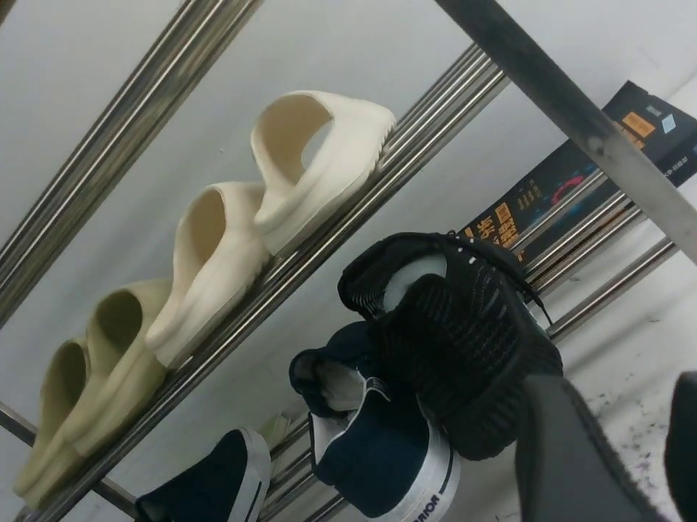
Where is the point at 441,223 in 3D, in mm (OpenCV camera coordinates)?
(120, -48, 850)

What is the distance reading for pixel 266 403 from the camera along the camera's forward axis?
949 mm

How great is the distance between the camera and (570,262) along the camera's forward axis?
0.584 metres

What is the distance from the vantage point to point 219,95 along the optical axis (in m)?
0.778

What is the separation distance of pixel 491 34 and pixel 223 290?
227 millimetres

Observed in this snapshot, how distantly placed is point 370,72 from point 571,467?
0.723m

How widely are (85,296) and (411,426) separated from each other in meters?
0.651

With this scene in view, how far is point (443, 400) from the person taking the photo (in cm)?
38.3

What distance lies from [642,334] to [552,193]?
0.878 feet

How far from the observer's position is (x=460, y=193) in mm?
830

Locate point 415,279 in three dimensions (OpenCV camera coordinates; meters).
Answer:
(0.041, 0.011, 0.399)

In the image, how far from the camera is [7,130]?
0.793 meters

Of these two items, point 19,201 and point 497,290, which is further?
point 19,201

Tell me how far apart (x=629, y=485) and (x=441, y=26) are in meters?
0.726

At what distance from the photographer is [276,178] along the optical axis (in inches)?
16.47

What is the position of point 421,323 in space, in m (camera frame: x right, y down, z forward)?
(0.043, 0.037, 0.387)

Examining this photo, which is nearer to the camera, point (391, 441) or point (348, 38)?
point (391, 441)

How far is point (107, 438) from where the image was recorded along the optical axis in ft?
1.637

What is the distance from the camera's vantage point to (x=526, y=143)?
0.800 metres

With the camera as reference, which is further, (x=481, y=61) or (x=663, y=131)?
(x=663, y=131)

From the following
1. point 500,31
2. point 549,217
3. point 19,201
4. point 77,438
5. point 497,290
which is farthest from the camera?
point 19,201

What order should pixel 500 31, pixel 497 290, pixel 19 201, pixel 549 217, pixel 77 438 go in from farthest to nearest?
pixel 19 201, pixel 549 217, pixel 77 438, pixel 497 290, pixel 500 31

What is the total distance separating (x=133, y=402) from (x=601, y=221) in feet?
1.347
